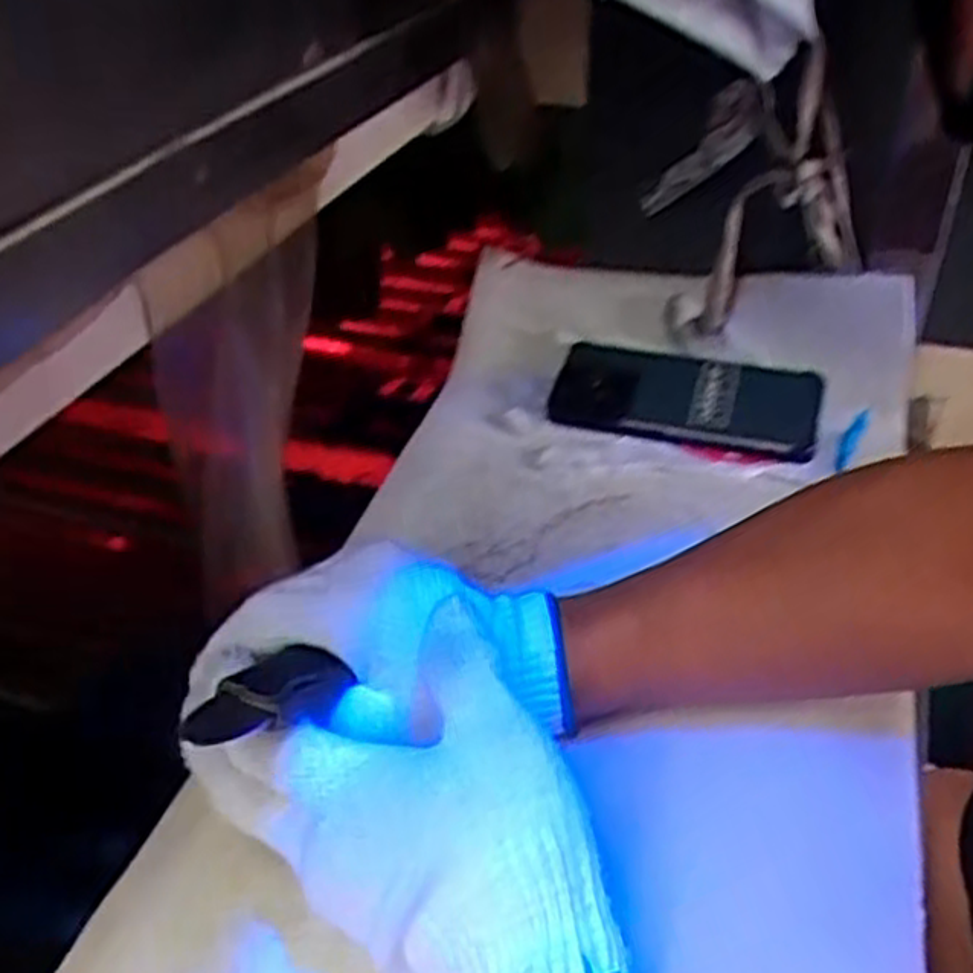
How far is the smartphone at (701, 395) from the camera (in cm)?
65.6
